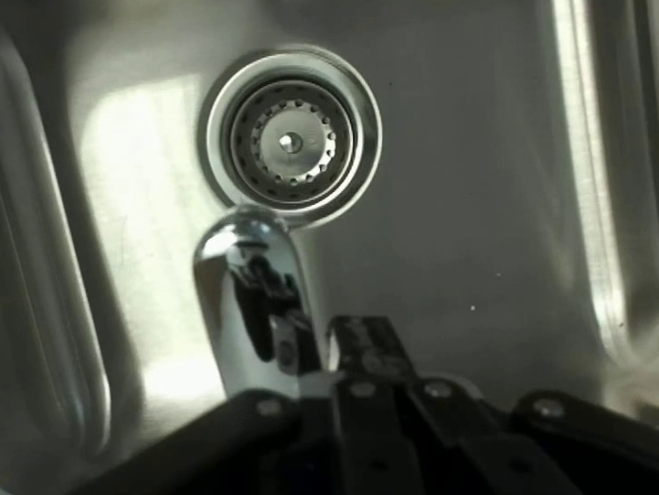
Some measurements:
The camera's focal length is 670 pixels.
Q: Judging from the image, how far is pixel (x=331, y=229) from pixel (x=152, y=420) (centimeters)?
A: about 18.4 centimeters
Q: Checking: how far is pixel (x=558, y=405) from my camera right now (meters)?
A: about 0.125 meters
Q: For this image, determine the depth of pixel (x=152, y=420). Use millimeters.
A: about 458 millimeters
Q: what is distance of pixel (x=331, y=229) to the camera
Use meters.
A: about 0.466 meters
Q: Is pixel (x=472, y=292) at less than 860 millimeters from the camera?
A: yep
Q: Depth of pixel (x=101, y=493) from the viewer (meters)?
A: about 0.093 meters
